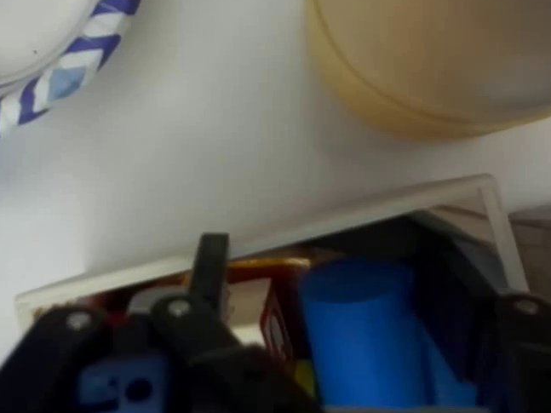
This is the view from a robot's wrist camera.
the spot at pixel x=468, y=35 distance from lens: 11.9 cm
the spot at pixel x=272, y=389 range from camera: 9.3 cm
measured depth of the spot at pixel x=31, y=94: 18.8 cm
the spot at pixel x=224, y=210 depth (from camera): 22.4 cm
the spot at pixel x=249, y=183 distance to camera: 22.4 cm
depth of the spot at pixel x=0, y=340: 22.6 cm
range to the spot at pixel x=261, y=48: 22.4 cm
